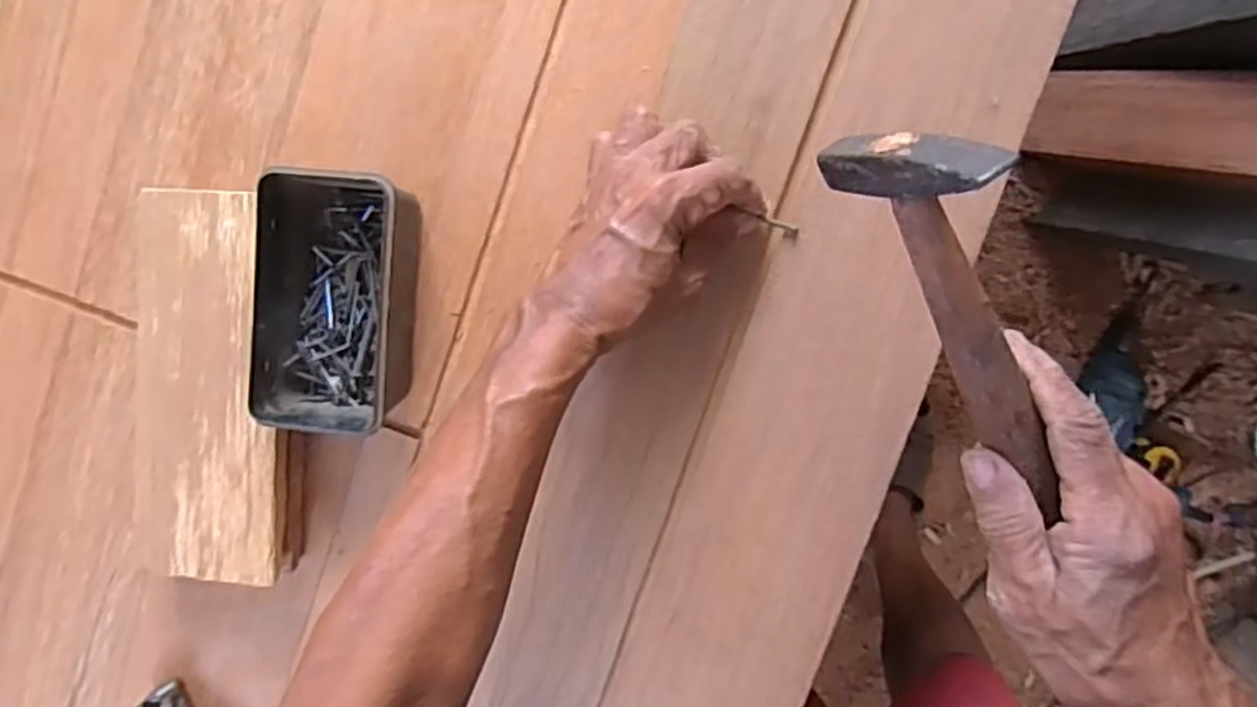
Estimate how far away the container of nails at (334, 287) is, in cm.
46.7
